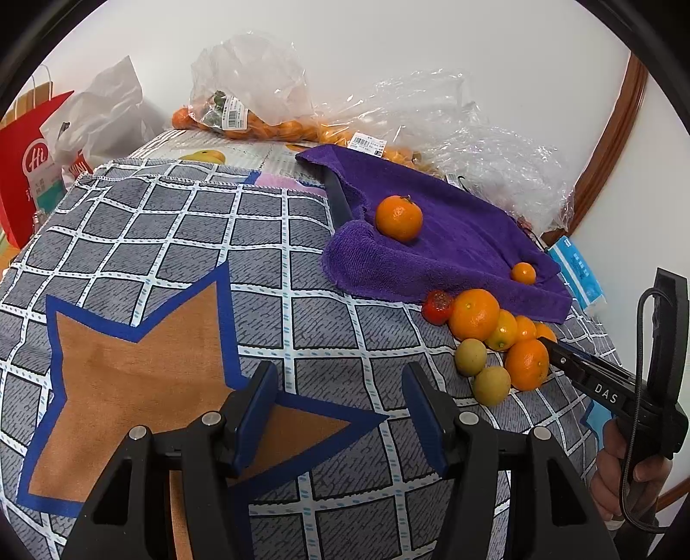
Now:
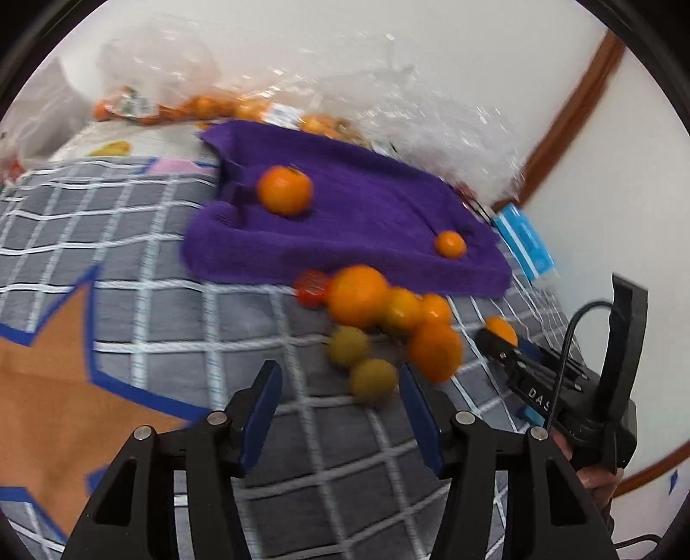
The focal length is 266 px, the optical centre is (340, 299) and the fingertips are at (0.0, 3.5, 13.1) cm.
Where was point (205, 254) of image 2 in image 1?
[352, 268]
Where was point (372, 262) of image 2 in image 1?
[482, 285]
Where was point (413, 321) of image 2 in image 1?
[513, 337]
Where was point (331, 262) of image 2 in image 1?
[451, 284]
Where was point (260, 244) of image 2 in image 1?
[404, 263]
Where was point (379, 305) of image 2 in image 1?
[493, 322]
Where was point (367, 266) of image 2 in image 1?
[482, 289]
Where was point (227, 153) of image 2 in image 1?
[341, 175]
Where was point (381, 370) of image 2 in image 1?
[500, 376]
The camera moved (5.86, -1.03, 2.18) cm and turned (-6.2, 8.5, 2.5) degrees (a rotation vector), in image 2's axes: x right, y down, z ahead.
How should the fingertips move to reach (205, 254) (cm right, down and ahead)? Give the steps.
Same point in image 1: (352, 268)
Lens distortion: too large to triangulate
Estimated depth ≈ 13.3 cm
Right of the camera ≈ -7.5 cm
Down from the camera ≈ -2.5 cm
From the fingertips = (right, down, depth) - fingertips = (-7.5, -2.5, 13.3) - (0.0, 3.5, 13.1) = (-7.5, -6.0, 0.2) cm
Is that point where the fingertips would close? no
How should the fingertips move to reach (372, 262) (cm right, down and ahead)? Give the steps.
Same point in image 1: (482, 285)
Lens distortion: too large to triangulate
Estimated depth ≈ 17.6 cm
Right of the camera = (x - centre x) × depth / focal length = (372 - 340) × 17.6 / 266 = 2.1 cm
Down from the camera = (y - centre y) × depth / focal length = (262 - 299) × 17.6 / 266 = -2.4 cm
From the fingertips = (right, down, depth) - fingertips = (2.1, -2.4, 17.6) - (0.0, 3.5, 13.1) = (2.1, -5.9, 4.5) cm
Is that point where the fingertips would close? no
